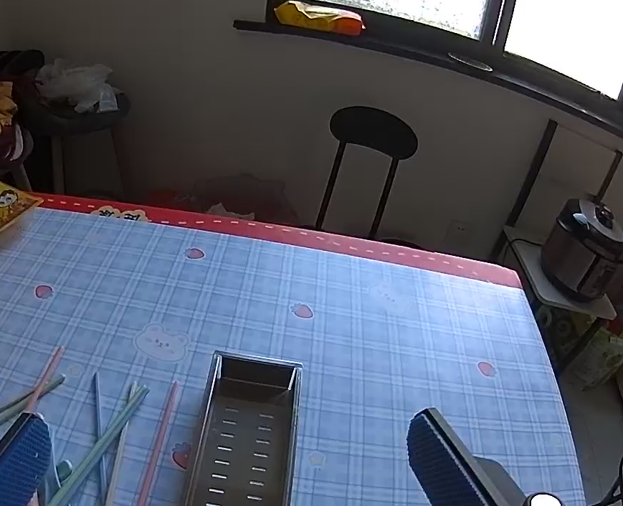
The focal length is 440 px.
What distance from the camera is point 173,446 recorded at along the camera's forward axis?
39.8 cm

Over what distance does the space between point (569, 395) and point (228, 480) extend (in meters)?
1.568

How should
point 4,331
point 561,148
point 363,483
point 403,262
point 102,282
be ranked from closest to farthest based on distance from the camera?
1. point 363,483
2. point 4,331
3. point 102,282
4. point 403,262
5. point 561,148

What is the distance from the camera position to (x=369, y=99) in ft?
4.220

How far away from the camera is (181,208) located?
134.9 cm

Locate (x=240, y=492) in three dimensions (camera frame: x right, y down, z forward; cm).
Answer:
(-6.1, 23.0, 37.5)

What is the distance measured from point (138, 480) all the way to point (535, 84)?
1593 millimetres

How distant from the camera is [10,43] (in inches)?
42.76

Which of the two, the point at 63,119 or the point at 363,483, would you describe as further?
the point at 63,119

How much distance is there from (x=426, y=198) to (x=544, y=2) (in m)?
0.851

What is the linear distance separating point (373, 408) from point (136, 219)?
461 mm

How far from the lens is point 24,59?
1.006 metres

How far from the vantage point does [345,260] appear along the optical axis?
2.238ft

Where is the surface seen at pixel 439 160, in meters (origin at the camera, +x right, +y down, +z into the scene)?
(0.430, -0.307, 1.405)

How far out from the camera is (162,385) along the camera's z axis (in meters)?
0.451

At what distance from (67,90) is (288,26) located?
25.22 inches

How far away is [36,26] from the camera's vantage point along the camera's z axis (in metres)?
1.076

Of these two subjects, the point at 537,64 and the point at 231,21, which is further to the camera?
the point at 537,64

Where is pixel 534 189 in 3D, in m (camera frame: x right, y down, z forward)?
(0.818, -0.237, 1.448)

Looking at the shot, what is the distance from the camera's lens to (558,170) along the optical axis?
1.393 m

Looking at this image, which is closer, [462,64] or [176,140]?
[462,64]

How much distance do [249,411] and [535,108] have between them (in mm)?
1331

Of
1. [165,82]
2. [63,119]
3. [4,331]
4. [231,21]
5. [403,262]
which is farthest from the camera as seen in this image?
[165,82]
